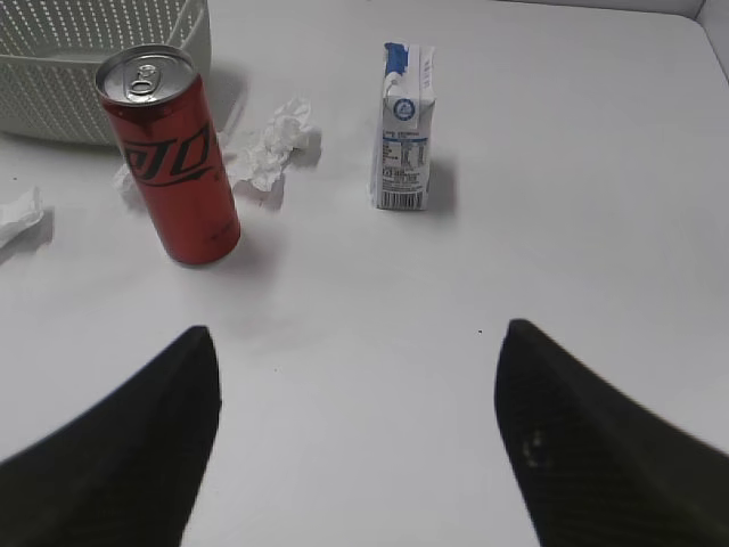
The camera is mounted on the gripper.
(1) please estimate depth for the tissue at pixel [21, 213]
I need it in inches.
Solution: 15.9in
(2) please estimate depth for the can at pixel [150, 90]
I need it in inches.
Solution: 11.6in
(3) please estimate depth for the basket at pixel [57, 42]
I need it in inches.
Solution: 21.6in
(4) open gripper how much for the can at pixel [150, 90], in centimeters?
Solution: 5.2cm
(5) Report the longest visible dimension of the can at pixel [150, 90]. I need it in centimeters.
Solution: 14.3cm
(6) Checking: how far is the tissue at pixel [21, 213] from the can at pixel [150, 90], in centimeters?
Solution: 18.1cm
